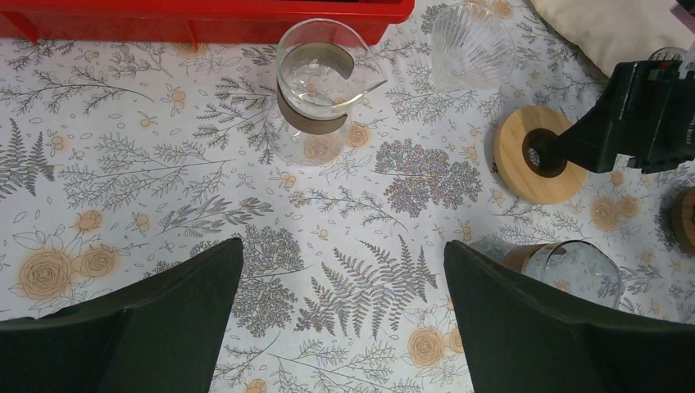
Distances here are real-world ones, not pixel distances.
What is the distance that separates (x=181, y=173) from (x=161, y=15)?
14.1 cm

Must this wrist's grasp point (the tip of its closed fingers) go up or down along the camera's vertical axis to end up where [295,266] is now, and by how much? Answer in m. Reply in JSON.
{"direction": "down", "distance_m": 0.048}

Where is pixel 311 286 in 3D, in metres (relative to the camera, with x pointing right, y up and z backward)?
(-0.038, -0.086, -0.354)

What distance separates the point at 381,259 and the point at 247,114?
0.21 metres

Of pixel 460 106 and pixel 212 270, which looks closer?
pixel 212 270

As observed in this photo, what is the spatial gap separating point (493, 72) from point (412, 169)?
0.18 metres

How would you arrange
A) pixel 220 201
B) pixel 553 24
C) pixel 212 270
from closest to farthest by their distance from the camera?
pixel 212 270 → pixel 220 201 → pixel 553 24

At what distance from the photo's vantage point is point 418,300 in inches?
14.72

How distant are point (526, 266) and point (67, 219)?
0.41 meters

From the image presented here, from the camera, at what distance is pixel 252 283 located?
34.3 centimetres

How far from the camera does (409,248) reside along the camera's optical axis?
0.38 meters

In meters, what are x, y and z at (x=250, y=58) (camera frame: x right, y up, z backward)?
(-0.109, 0.156, -0.386)

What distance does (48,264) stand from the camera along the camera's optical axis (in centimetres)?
31.1

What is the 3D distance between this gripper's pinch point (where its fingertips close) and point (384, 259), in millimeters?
233

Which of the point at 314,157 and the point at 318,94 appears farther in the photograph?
the point at 314,157

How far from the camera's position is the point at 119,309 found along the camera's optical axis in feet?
0.24

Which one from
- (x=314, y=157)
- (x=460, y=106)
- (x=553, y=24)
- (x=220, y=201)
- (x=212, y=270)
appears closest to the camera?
(x=212, y=270)

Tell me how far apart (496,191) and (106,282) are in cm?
41.7

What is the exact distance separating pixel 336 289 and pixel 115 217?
223mm

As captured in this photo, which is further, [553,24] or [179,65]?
[553,24]

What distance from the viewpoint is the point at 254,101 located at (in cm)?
37.8

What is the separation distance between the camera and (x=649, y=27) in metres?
0.43

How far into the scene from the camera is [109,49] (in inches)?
14.03

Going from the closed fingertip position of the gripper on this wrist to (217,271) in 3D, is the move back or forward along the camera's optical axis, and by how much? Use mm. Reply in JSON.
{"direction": "back", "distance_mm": 28}

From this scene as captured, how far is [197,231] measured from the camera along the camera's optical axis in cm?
34.2

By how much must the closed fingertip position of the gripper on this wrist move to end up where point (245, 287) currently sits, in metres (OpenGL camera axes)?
(-0.099, -0.066, -0.192)

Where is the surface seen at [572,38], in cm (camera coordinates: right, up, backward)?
(29.8, 21.6, -46.6)
